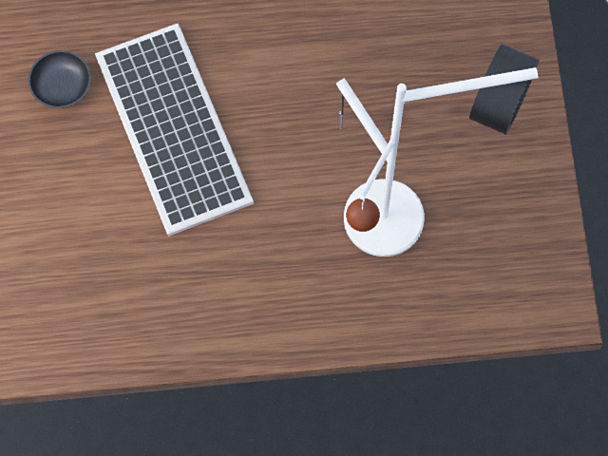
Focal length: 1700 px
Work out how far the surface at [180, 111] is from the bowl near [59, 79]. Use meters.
Around 0.19 m
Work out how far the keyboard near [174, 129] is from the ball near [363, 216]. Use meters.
Around 0.45 m
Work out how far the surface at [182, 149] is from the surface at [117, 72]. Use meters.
Around 0.15 m
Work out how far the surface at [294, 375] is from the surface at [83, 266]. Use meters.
Around 0.34 m
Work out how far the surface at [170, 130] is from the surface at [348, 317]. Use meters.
Around 0.37 m
